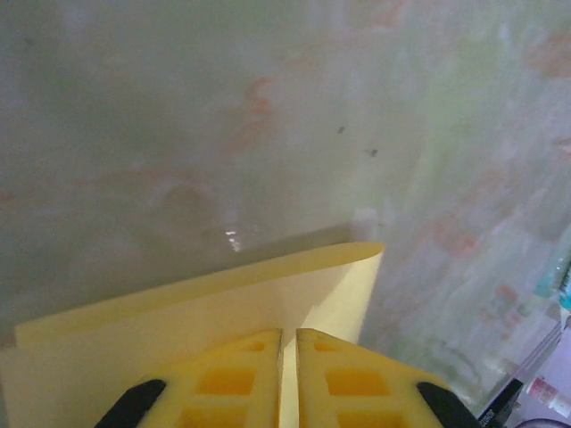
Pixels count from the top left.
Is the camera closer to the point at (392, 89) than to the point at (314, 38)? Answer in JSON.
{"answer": false}

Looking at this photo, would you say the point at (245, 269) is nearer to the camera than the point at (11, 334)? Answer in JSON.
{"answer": false}

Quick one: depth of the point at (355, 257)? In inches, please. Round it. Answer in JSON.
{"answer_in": 4}

